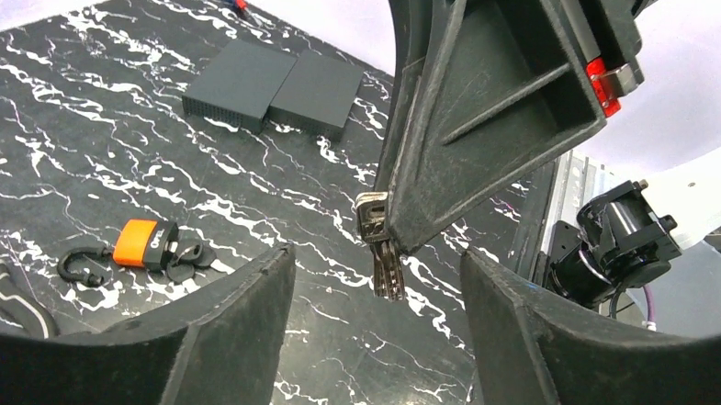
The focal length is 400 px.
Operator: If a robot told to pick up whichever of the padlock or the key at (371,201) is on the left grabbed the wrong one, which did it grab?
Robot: the key
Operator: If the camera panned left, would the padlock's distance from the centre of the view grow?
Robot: no
